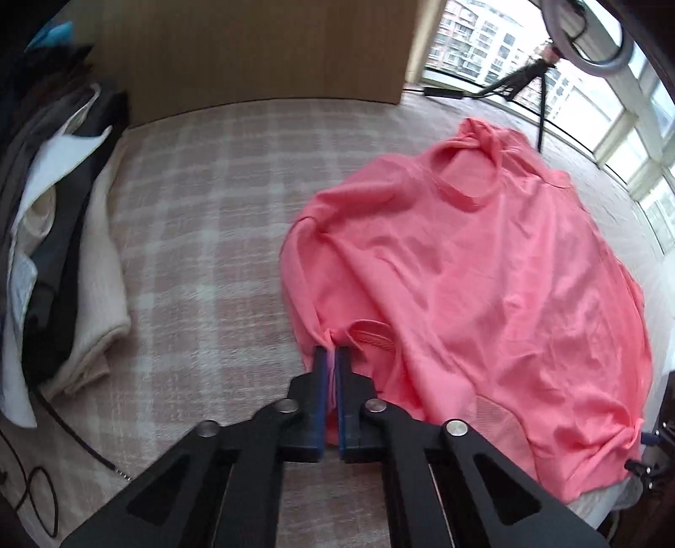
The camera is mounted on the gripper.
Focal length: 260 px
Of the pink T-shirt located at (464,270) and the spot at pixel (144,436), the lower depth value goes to the spot at pixel (144,436).
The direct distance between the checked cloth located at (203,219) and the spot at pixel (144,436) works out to 116 millimetres.
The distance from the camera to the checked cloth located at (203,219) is 126 millimetres.
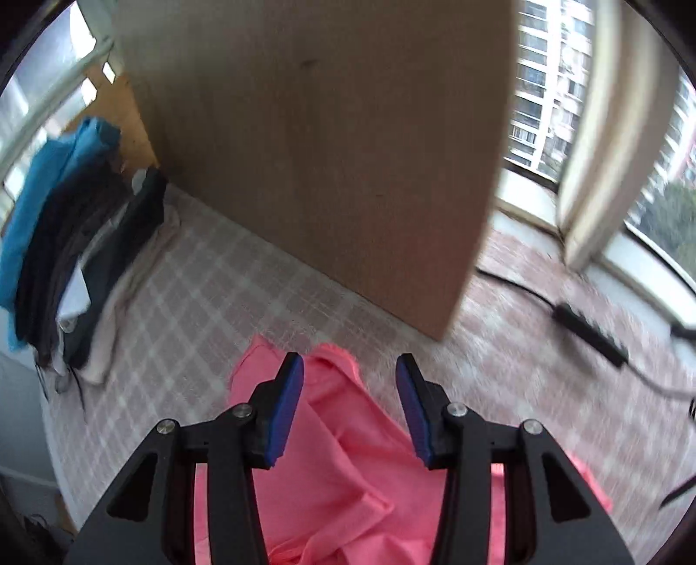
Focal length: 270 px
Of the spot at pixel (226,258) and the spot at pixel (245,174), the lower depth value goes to the spot at pixel (245,174).
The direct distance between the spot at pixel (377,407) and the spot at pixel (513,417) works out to 87 millimetres.
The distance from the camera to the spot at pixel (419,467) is 126 millimetres.
